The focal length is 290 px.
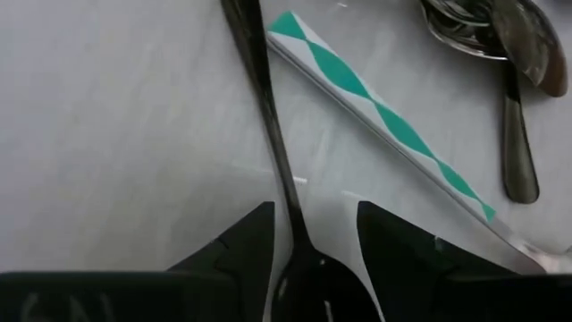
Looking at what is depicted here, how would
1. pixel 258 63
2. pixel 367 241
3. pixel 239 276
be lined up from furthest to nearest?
1. pixel 258 63
2. pixel 367 241
3. pixel 239 276

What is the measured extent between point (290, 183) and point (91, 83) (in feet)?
0.271

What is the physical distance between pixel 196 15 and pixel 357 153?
3.40 inches

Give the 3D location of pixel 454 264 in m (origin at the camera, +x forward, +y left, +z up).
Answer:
(0.060, -0.035, -0.021)

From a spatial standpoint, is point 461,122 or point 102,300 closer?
point 102,300

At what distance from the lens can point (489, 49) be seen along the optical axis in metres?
0.124

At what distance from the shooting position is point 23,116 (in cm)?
10.0

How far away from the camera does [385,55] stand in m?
0.129

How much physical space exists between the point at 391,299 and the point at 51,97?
131mm

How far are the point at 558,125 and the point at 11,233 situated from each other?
0.231m

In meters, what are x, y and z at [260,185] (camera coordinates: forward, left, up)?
(0.110, 0.010, -0.009)

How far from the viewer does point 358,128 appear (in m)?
0.120

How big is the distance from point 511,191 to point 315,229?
0.091 meters

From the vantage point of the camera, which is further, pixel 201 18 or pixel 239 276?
pixel 201 18

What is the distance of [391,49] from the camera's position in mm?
130

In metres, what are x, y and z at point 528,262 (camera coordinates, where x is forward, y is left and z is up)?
(0.122, -0.103, -0.043)

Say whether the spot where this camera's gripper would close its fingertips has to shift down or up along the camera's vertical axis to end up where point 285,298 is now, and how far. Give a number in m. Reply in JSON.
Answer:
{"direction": "down", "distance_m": 0.030}

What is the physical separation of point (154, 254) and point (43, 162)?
5.0cm

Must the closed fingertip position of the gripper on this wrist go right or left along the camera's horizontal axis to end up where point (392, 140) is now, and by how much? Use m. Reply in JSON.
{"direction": "right", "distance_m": 0.030}

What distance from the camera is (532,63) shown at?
12.5 centimetres

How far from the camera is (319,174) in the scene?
0.114 metres

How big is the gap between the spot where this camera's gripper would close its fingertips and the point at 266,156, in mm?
28

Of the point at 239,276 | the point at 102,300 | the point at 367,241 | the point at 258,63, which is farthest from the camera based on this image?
the point at 258,63

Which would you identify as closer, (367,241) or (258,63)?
(367,241)

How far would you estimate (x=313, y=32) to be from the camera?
0.114 meters

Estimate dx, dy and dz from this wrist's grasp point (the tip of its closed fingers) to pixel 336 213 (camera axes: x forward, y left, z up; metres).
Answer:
(0.003, -0.008, -0.001)

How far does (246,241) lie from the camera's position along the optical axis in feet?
0.235
